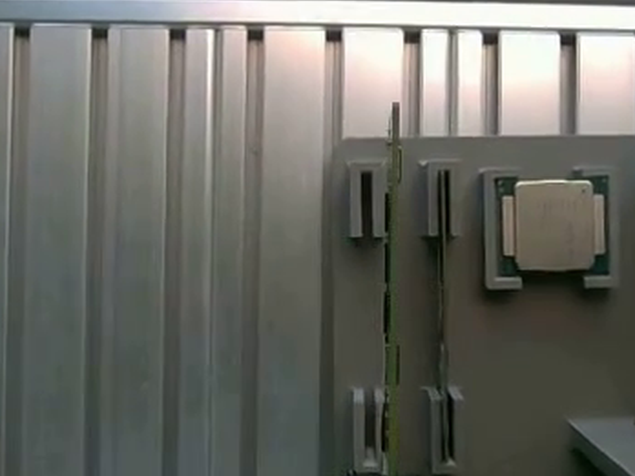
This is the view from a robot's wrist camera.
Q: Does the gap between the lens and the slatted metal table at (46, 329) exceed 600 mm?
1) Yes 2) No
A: 2
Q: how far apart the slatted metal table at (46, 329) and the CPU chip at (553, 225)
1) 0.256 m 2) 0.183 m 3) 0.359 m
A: 1
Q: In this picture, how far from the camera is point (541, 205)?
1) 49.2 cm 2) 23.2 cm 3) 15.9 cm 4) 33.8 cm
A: 4
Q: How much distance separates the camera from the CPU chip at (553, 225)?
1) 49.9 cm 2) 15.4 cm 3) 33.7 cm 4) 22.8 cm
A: 3
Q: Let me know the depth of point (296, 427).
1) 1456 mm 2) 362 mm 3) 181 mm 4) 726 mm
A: 2
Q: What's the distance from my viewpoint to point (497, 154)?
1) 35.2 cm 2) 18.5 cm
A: 1
